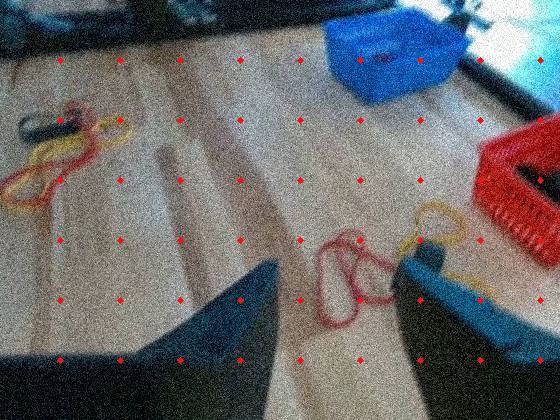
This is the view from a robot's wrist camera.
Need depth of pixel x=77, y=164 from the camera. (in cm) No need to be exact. 35 cm
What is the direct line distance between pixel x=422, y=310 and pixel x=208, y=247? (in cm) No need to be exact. 23 cm
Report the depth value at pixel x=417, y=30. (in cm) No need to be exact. 49 cm
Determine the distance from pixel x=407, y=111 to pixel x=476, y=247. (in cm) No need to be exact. 20 cm
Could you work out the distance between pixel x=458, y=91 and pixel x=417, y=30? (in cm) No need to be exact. 10 cm
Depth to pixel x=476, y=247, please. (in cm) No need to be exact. 30 cm
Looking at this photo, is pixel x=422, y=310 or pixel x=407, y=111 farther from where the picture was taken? pixel x=407, y=111
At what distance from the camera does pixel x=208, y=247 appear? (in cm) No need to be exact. 30 cm
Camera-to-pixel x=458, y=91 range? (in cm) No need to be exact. 46 cm
